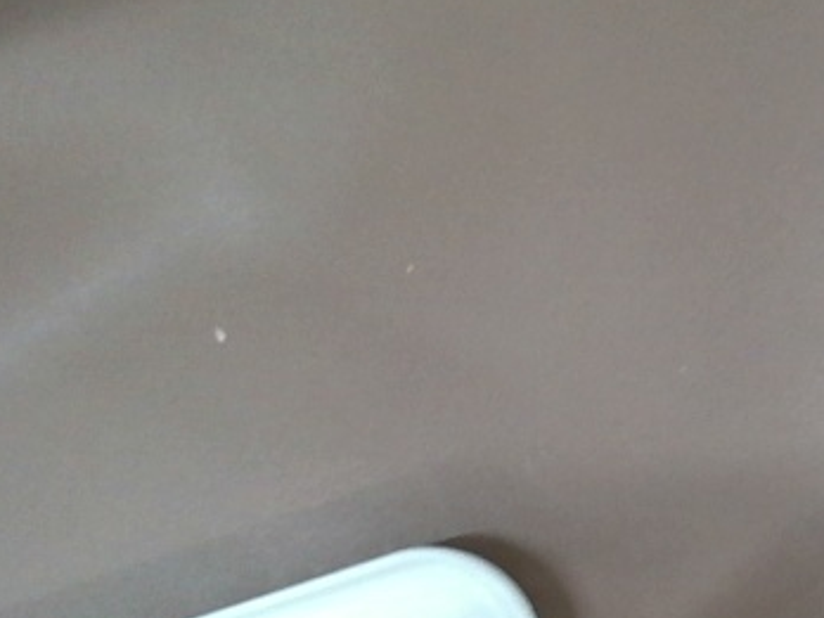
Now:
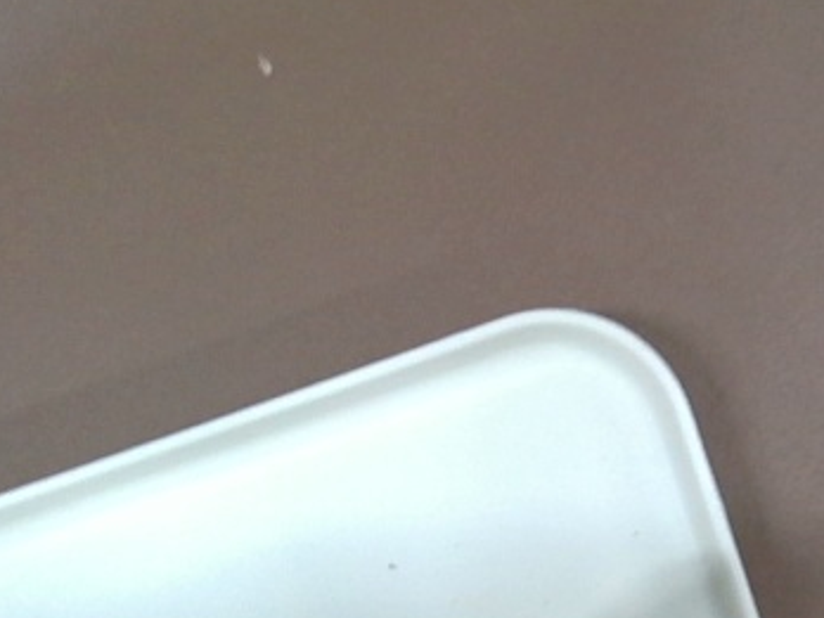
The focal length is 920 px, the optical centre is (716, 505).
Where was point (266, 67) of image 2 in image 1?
[220, 336]
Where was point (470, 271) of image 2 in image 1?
[376, 502]
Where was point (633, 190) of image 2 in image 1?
[501, 441]
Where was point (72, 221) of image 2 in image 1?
[75, 454]
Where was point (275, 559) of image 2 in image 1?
out of view
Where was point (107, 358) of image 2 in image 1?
[104, 561]
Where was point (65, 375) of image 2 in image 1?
[73, 573]
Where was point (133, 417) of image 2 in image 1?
[125, 607]
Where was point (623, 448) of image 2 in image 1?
out of view
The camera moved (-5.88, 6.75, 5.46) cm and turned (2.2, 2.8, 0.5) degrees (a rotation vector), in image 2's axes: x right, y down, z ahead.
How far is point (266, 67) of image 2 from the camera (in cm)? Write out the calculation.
Match in image 1: (220, 336)
Lens distortion: small
Without the rotation = (220, 336) rotated by (-2.2, -2.8, -0.5) degrees = (162, 373)
Parallax in y = 373 - 67 = 306 px
Pixels from centre = 373 - 505 = -132 px
Depth = (focal length * move down - pixels from centre * move ahead) / parallax = (920 * 6.75 - (-132) * 5.46) / 306 = (6210 - (-720.72)) / 306 = 6930.72 / 306 = 22.6 cm
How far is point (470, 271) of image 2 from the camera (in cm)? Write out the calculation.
Match in image 1: (376, 502)
Lens distortion: small
Without the rotation = (376, 502) rotated by (-2.2, -2.8, -0.5) degrees = (324, 541)
Parallax in y = 541 - 271 = 270 px
Pixels from centre = 541 - 505 = 36 px
Depth = (focal length * move down - pixels from centre * move ahead) / parallax = (920 * 6.75 - 36 * 5.46) / 270 = (6210 - 196.56) / 270 = 6013.44 / 270 = 22.3 cm
